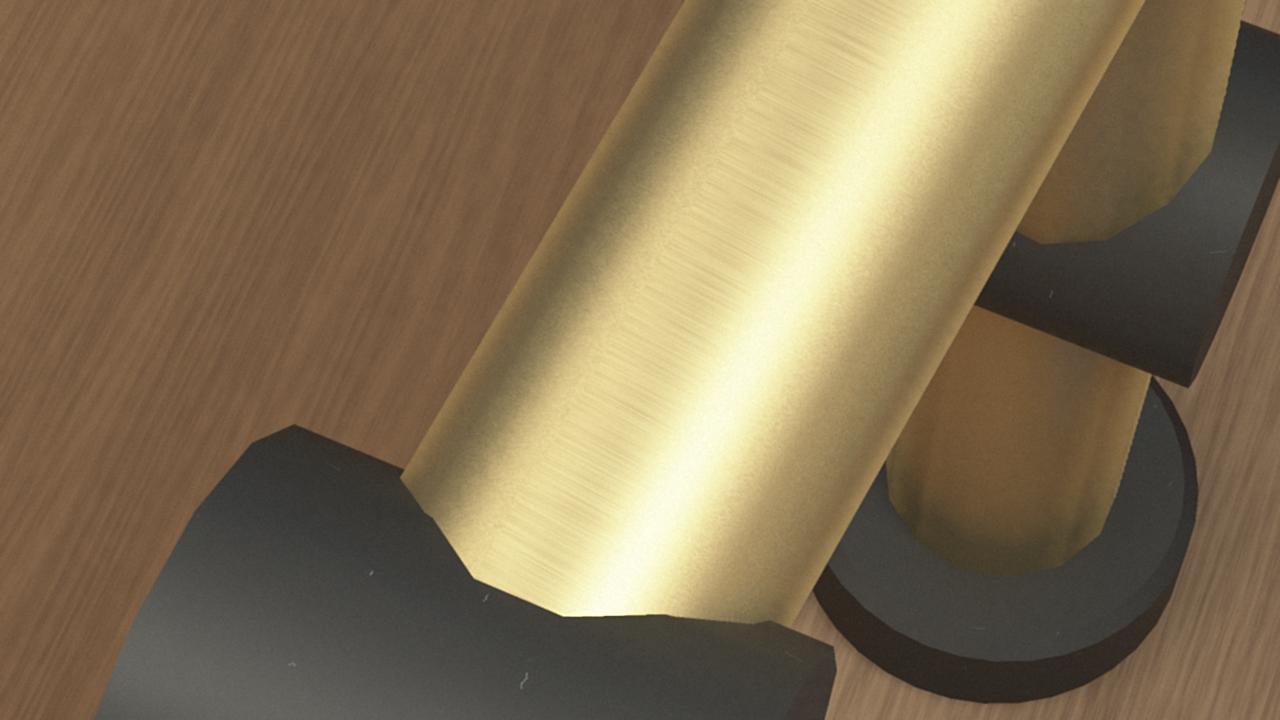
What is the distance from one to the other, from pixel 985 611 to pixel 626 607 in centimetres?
40.5

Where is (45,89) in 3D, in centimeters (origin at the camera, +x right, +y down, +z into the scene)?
(-33.5, -15.3, 201.4)

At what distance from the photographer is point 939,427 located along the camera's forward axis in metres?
0.812

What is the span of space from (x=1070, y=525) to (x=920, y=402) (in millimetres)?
56

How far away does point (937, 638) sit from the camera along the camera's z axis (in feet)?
2.814

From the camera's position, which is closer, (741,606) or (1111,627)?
(741,606)

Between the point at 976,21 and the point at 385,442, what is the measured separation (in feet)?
4.739

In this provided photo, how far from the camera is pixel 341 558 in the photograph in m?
0.462

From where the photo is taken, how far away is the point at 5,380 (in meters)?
1.928

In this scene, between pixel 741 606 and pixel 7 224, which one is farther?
pixel 7 224

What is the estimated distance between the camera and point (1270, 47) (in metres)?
0.716

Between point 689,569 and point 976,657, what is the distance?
40.0 cm

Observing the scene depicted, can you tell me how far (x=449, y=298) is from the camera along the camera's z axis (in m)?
1.954

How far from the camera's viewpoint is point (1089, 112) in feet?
2.081

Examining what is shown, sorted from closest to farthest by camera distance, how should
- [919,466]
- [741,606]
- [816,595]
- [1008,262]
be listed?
[741,606]
[1008,262]
[919,466]
[816,595]

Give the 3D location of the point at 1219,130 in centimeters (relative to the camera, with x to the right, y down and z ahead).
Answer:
(11.4, -4.5, 70.0)

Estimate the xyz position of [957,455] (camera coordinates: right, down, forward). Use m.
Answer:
(0.073, 0.022, 0.817)

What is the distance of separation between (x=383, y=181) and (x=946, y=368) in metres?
1.223

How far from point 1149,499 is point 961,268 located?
39.6 cm

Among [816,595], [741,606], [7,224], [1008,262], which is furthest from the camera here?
[7,224]

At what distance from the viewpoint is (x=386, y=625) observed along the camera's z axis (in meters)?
0.456

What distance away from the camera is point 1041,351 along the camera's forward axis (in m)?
0.761

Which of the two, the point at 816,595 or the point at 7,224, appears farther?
the point at 7,224
